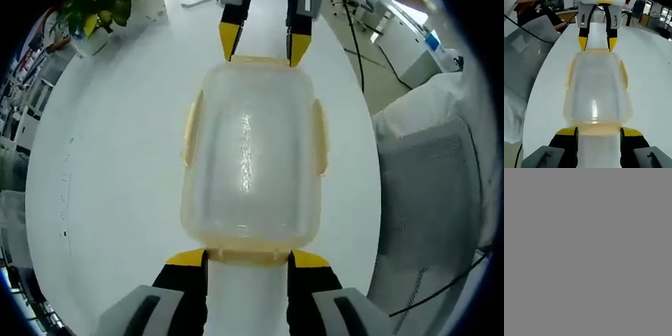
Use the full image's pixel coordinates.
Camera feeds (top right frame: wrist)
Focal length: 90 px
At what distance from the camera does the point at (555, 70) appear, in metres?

0.278 metres.

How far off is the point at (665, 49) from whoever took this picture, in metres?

0.409 metres.

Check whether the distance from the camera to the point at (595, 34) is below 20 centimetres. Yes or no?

No.

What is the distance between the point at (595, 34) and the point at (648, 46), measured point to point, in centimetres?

30.9 centimetres.

